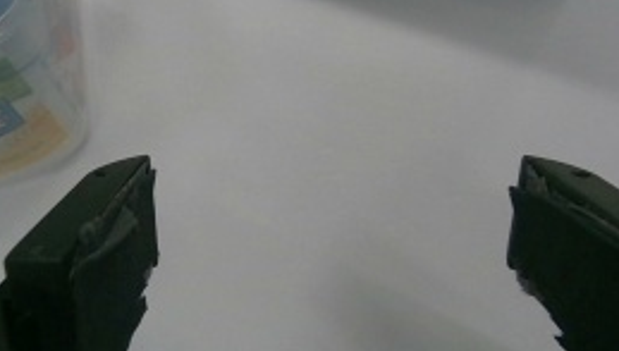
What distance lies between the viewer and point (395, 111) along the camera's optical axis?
0.582ft

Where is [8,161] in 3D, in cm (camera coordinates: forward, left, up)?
(16.7, 9.9, 0.5)

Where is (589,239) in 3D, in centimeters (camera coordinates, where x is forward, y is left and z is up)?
(7.6, -4.0, -0.9)

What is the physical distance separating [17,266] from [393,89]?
142mm

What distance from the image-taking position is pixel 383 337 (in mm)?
140

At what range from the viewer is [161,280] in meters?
0.151

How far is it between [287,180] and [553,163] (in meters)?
0.089

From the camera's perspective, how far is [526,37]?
19.1 cm

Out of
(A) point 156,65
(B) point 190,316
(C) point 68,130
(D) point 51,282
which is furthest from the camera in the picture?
(A) point 156,65

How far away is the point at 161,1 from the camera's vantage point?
0.214 meters

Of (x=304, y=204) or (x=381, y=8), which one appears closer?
(x=304, y=204)

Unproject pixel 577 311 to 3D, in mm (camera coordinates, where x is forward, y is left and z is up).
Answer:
(80, -40, -21)

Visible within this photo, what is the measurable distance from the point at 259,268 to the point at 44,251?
9.1 cm

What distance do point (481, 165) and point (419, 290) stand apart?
0.046m

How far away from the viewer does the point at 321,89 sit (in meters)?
0.184

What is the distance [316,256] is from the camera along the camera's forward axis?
152mm

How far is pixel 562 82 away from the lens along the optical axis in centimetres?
17.9

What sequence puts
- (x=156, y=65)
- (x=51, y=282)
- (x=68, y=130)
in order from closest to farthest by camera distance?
(x=51, y=282) < (x=68, y=130) < (x=156, y=65)

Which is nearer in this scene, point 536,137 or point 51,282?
point 51,282

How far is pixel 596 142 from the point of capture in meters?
0.166

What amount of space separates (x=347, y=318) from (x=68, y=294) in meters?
0.093

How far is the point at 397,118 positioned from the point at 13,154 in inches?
5.01
